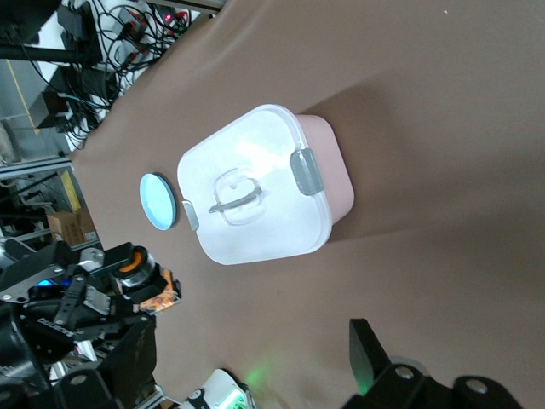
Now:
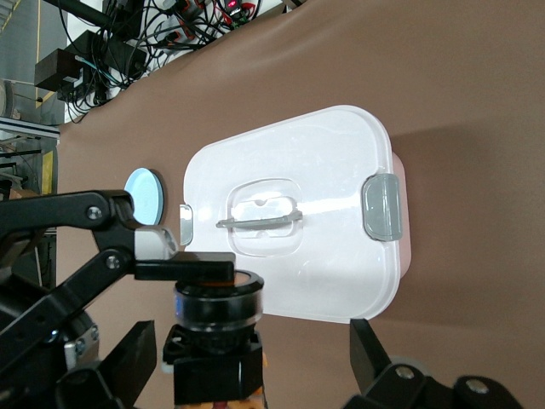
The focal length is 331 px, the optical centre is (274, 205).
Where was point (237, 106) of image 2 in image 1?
[201, 105]
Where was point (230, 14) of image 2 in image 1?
[169, 26]
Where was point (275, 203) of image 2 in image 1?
[243, 184]
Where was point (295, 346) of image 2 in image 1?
[299, 276]
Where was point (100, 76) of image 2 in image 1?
[84, 105]
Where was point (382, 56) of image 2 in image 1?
[294, 39]
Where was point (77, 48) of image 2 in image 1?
[57, 86]
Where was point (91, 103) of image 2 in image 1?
[86, 129]
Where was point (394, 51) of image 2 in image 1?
[301, 33]
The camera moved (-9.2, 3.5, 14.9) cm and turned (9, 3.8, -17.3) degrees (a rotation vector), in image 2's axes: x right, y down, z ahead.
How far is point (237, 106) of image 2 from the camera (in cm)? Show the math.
Match in image 1: (201, 105)
Lens distortion: small
Corrected for the turn = (201, 105) rotated by (-9, -3.8, 17.3) degrees = (206, 138)
Disparity in y = 138 − 106 = 32 px
Pixels from centre = 138 − 205 = -67 px
Depth = (focal length × move down − pixels from centre × move ahead) ÷ disparity = (331 × 3.5 − (-67) × 14.9) ÷ 32 = (1158.5 − (-998.3)) ÷ 32 = 2156.8 ÷ 32 = 67.4 cm
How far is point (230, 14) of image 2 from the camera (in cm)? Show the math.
Match in image 1: (169, 26)
Lens distortion: small
Corrected for the turn = (169, 26) rotated by (-9, -3.8, 17.3) degrees = (201, 61)
Disparity in y = 61 − 14 = 47 px
Pixels from centre = 61 − 205 = -144 px
Depth = (focal length × move down − pixels from centre × move ahead) ÷ disparity = (331 × 3.5 − (-144) × 14.9) ÷ 47 = (1158.5 − (-2145.6)) ÷ 47 = 3304.1 ÷ 47 = 70.3 cm
